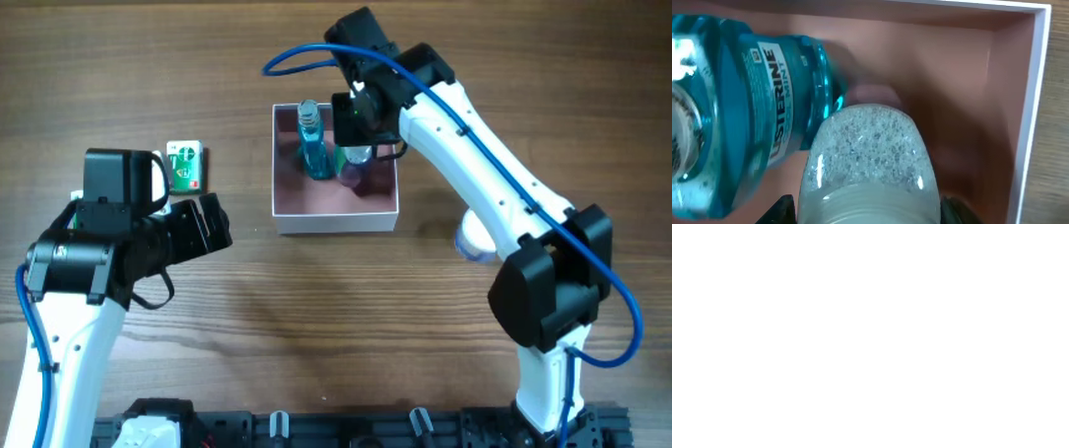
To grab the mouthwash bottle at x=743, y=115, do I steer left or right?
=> left
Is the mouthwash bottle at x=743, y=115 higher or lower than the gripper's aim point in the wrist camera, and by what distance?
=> 1.8 centimeters up
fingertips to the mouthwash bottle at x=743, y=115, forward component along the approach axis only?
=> 2.6 centimeters
